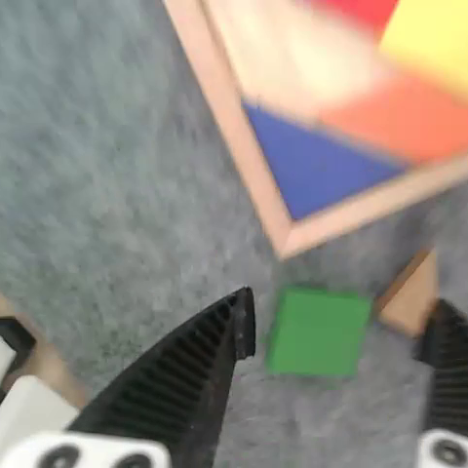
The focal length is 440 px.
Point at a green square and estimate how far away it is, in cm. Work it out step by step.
Location: (318, 331)
Endpoints: (272, 327), (363, 339)
Size in pixels = sqrt((363 - 272)^2 + (339 - 327)^2) = 92 px
Actual size ≈ 3.9 cm
Distance from the camera = focal length * actual size / size in pixels = 440 * 3.9 / 92 = 18.7 cm
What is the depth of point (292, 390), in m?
0.19
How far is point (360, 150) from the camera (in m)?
0.16
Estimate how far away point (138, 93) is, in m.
0.15
